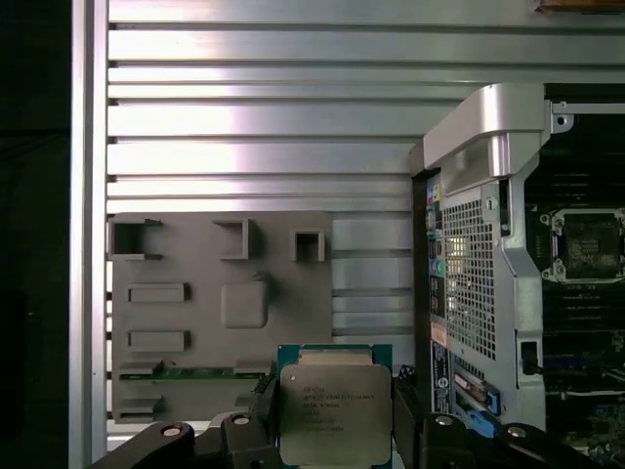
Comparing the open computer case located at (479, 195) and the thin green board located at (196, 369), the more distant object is the thin green board.
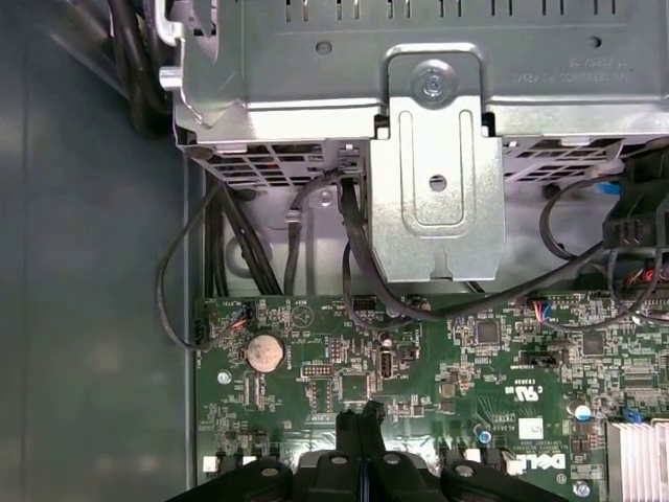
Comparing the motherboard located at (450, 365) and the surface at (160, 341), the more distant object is the motherboard located at (450, 365).
